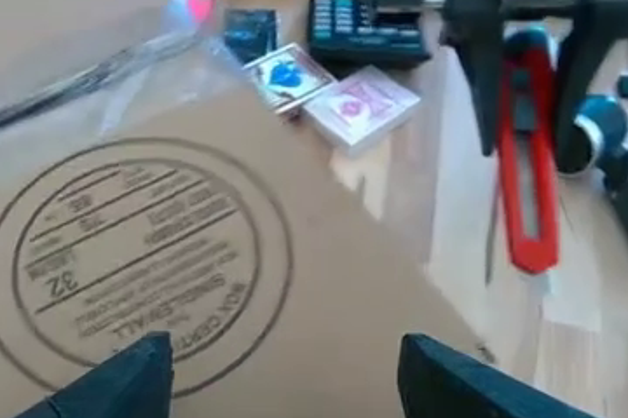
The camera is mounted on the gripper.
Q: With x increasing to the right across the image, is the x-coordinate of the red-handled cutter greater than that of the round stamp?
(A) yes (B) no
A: (A)
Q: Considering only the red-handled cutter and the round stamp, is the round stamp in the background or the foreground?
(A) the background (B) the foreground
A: (B)
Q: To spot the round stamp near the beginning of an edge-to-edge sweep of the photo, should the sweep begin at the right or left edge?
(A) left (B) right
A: (A)
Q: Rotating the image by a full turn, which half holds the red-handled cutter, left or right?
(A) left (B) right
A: (B)
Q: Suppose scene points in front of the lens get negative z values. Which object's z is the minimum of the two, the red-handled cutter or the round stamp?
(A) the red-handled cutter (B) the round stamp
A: (A)
